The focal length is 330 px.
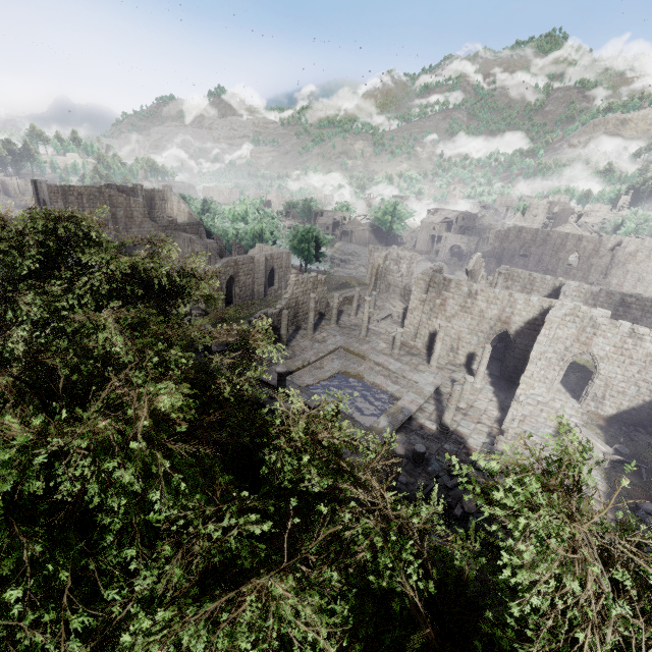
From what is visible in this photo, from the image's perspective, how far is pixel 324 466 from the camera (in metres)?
6.39

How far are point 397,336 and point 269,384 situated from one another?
11.9 m

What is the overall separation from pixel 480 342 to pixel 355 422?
13.9 meters

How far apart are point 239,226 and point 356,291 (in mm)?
34750

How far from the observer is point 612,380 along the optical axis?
2180cm

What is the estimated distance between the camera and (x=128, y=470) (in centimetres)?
304

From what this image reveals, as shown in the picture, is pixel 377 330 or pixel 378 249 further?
pixel 378 249

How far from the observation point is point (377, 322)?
1367 inches

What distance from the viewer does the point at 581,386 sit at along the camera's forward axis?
85.4ft

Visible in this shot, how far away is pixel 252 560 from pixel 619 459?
2289cm

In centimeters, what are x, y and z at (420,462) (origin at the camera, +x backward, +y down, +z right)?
(-1694, 707, 490)

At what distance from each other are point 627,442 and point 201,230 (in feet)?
189

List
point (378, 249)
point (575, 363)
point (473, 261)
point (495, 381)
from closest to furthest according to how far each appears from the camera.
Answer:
point (495, 381)
point (575, 363)
point (473, 261)
point (378, 249)

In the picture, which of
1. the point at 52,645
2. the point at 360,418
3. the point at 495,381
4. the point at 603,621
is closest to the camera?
the point at 52,645

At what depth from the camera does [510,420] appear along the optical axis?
2034cm

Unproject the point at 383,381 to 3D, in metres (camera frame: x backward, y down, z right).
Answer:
(-24.64, 4.20, 4.35)

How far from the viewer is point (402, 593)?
13.4 ft

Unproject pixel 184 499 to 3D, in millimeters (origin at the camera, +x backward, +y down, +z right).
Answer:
(-4203, 2239, -1819)

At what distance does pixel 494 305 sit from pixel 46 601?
2735cm

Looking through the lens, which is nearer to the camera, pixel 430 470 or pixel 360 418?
pixel 430 470

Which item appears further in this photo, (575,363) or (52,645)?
(575,363)

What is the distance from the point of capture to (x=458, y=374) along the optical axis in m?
26.2

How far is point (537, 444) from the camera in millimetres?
19422
